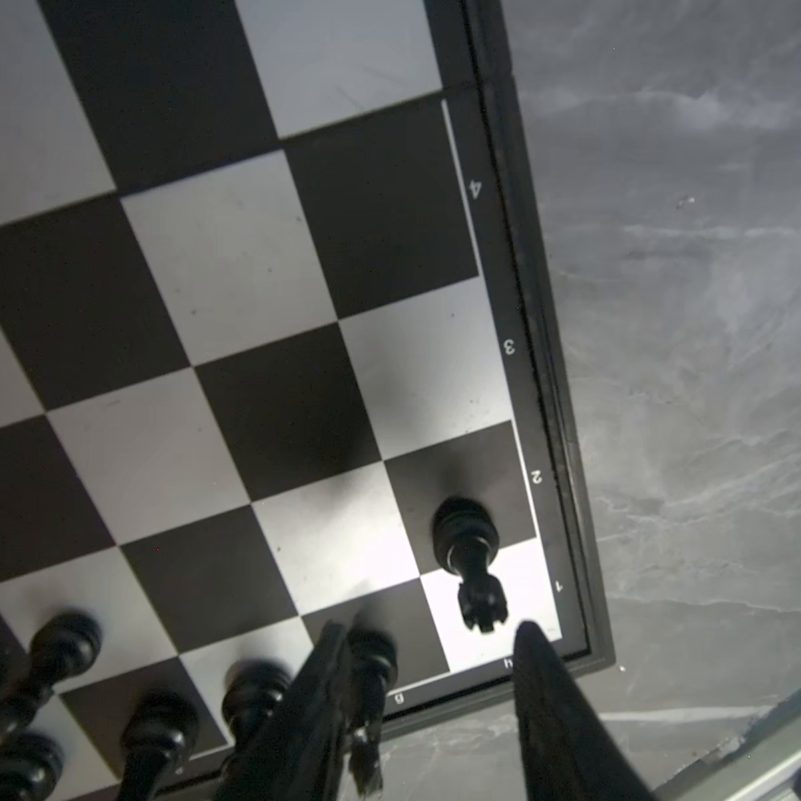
Q1. Which side of the board at x=184, y=326 are the jaws on in the picture, left or right?
A1. right

Q2. Hey, the gripper's getting a bit close to the glossy black chessman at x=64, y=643 — which way should it scoot sideways to back off?
A2. right

Q3. Approaching the board at x=184, y=326: gripper up or down in frame?
A3. up

Q4. To be placed on the board at x=184, y=326, does the glossy black chessman have to go down or up in the frame?
A4. up

